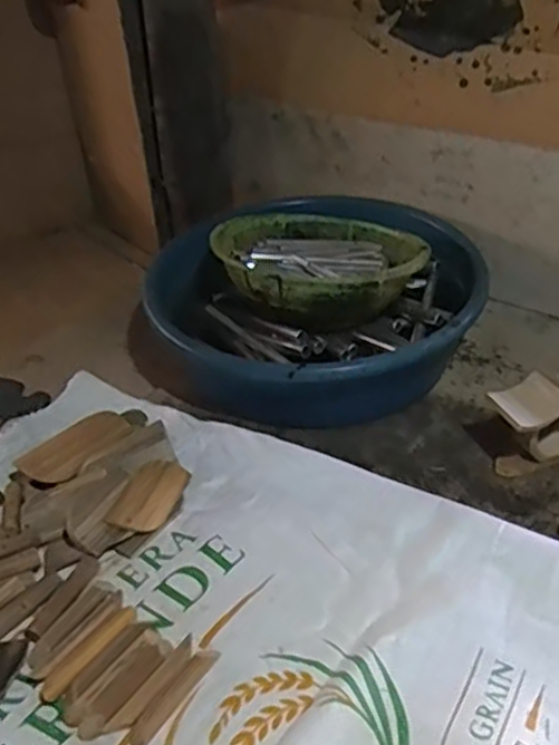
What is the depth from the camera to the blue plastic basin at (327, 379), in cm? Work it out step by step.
Opposite edges: (143, 282), (486, 304)
True size across the view ~ 36.1 cm
Apparent size = sqrt((486 - 143)**2 + (304 - 282)**2) = 344 px
Focal length ~ 750 px
Depth = focal length * true size / apparent size = 750 * 36.1 / 344 = 78.7 cm
